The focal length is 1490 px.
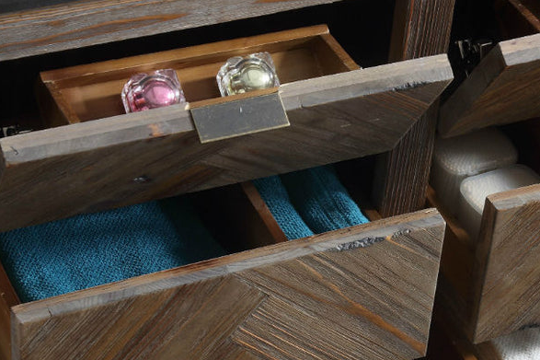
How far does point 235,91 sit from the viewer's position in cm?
130

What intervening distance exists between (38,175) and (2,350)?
8.7 inches

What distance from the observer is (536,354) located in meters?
1.54

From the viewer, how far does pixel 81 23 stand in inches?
48.4

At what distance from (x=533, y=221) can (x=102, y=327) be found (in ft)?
1.33

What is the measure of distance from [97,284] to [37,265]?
0.06 metres

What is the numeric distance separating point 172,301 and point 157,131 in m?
0.15

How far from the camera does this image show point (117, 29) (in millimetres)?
1247

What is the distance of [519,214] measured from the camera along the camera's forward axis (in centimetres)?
133

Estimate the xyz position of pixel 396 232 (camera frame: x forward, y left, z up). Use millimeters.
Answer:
(1277, -109, -45)

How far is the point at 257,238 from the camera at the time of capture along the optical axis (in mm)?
1393

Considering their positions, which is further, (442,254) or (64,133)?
(442,254)

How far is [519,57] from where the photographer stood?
1.27 metres

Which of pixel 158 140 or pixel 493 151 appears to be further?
pixel 493 151

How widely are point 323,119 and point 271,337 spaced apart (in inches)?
8.1

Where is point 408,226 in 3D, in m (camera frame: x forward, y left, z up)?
(1.28, -0.12, -0.04)

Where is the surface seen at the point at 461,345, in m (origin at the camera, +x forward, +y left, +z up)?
(1.54, -0.20, -0.17)

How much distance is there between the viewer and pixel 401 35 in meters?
1.37

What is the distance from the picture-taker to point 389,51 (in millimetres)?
1460

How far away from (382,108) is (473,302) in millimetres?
255

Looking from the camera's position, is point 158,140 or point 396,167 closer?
point 158,140
